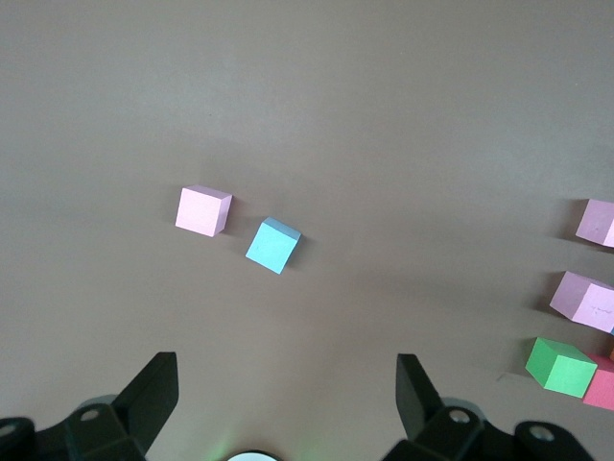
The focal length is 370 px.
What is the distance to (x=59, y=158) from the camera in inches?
24.22

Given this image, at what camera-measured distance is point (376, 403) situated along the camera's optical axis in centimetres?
66.4

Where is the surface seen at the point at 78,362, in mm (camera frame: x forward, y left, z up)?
(691, 435, -240)

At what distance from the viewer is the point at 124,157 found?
60.8 centimetres

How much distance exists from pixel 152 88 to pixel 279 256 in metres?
0.333

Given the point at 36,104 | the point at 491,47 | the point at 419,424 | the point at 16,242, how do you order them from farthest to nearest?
the point at 16,242
the point at 36,104
the point at 491,47
the point at 419,424

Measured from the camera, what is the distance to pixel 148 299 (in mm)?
656

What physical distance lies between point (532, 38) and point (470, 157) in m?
0.183

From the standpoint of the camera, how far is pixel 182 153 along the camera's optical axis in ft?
1.966

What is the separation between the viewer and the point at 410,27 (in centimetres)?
54.0

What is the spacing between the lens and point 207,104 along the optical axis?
0.581 metres

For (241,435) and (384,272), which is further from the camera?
(241,435)

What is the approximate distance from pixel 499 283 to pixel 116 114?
67.9 centimetres

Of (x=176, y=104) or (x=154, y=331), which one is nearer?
(x=176, y=104)

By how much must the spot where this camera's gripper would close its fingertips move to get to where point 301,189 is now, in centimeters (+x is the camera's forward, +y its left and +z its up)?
(43.3, 0.3, 13.4)

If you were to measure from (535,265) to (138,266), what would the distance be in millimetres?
664

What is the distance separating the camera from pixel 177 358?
675 millimetres

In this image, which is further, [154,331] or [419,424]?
[154,331]

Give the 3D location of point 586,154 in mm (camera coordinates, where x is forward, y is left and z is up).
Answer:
(557, -418, 121)

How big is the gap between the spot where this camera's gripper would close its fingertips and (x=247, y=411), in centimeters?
59.5

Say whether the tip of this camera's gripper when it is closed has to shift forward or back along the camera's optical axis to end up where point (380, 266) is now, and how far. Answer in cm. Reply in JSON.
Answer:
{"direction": "forward", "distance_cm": 44.9}

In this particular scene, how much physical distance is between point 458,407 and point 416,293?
52.5 cm

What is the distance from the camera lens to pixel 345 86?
1.843ft

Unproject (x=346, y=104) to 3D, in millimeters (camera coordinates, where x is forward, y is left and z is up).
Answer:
(567, -56, 199)

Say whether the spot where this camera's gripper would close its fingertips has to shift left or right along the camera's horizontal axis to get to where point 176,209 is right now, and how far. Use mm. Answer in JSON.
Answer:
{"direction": "left", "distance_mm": 213}

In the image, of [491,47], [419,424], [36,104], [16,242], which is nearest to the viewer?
[419,424]

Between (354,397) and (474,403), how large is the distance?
21.1 cm
